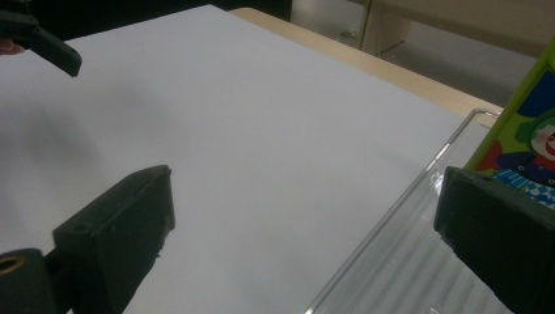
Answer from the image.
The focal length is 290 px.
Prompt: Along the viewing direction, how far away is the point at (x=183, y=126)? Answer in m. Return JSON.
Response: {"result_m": 0.311}

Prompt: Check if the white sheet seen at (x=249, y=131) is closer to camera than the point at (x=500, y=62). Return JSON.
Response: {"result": true}

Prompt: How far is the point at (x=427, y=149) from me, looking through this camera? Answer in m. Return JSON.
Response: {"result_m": 0.293}

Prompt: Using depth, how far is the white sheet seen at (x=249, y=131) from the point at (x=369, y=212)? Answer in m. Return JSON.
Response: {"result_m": 0.148}

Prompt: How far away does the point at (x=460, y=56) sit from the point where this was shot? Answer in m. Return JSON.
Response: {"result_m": 1.891}

